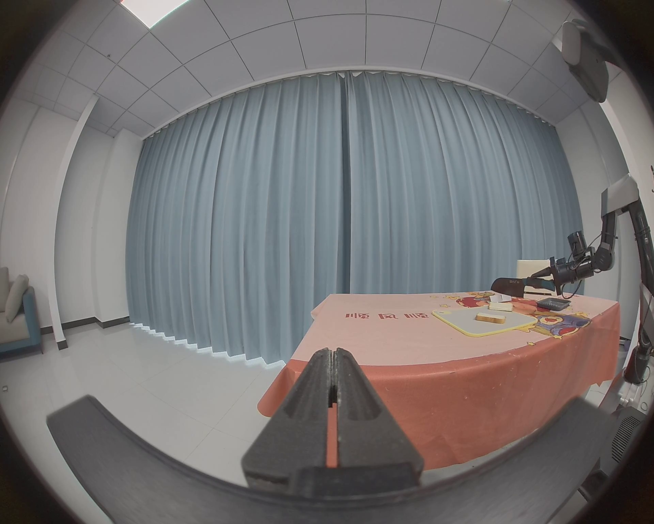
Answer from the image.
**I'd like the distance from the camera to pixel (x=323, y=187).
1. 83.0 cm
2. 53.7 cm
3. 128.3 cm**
3

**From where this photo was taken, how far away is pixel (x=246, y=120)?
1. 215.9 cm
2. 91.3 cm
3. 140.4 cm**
3

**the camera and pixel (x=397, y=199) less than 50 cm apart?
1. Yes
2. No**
2

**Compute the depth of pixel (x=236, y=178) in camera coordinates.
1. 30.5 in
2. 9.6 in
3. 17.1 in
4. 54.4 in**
4

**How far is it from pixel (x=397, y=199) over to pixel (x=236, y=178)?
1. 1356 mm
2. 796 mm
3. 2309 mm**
1

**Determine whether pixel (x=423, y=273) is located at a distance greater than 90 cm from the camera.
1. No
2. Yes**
2

